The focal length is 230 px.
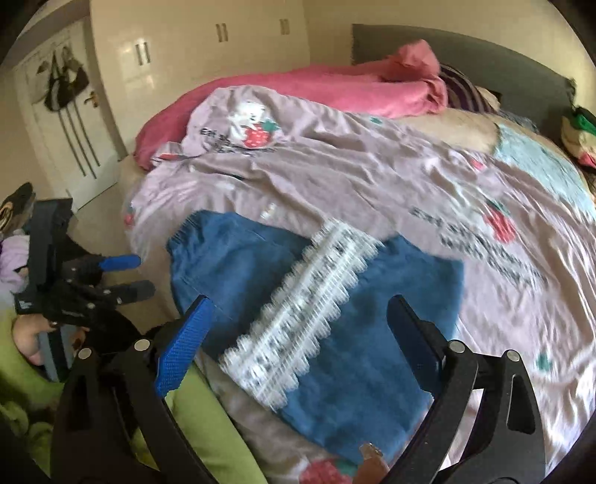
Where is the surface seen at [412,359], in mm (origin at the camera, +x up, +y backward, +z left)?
(-51, -77, -47)

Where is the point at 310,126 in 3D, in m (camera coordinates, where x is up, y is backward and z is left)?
(0.288, -0.547, -0.034)

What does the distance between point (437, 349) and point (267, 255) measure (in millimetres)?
220

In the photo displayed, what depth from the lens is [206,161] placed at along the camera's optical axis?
1.653 feet

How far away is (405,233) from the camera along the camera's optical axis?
0.29 metres

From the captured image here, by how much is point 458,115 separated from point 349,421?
1.26 metres

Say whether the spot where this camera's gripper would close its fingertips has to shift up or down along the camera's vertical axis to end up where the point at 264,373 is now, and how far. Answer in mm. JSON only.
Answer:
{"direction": "down", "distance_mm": 86}

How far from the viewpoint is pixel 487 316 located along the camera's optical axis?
182mm

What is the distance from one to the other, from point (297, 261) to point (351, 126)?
457mm

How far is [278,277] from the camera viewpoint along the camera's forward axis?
0.25m

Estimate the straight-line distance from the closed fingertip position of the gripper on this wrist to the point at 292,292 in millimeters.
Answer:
93

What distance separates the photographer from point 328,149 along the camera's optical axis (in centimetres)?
46.8

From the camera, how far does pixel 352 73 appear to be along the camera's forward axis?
3.564 feet

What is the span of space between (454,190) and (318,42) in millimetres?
2850

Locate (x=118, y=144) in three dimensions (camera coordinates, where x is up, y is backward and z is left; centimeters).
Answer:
(90.4, -158.4, 173.8)

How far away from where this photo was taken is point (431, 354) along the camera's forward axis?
0.06 meters

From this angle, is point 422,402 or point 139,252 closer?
point 422,402

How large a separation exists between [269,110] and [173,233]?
417 millimetres

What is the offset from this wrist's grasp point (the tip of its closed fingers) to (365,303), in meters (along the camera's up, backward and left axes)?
(-0.026, -0.076, -0.063)

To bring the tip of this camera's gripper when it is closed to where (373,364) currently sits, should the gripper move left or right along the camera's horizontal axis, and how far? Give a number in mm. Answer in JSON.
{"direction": "right", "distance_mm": 64}

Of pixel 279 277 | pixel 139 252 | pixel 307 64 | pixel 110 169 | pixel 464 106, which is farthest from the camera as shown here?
pixel 307 64

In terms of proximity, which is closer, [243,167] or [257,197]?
[257,197]

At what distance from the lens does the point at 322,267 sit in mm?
231

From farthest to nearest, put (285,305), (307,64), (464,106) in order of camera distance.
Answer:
(307,64)
(464,106)
(285,305)

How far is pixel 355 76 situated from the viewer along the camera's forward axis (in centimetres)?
92.1

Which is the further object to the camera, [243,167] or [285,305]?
[243,167]

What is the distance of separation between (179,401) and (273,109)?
2.108ft
